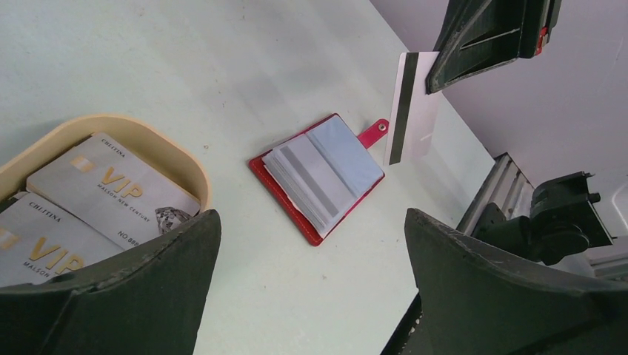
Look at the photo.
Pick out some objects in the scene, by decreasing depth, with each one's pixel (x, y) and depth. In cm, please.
red card holder: [373, 134]; 42.3 cm
beige oval tray: [152, 147]; 22.8 cm
white VIP card box: [98, 180]; 20.2 cm
white VIP card box: [40, 242]; 17.3 cm

